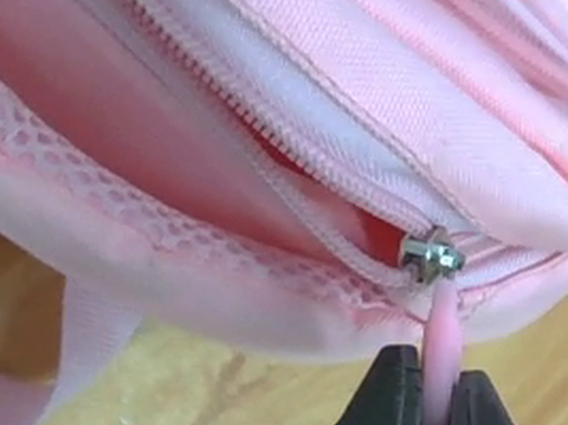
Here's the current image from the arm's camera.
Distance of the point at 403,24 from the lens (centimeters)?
13.2 centimeters
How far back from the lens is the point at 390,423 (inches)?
4.2 inches
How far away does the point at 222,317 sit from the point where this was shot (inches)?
6.0 inches
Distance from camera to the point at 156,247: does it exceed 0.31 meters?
no
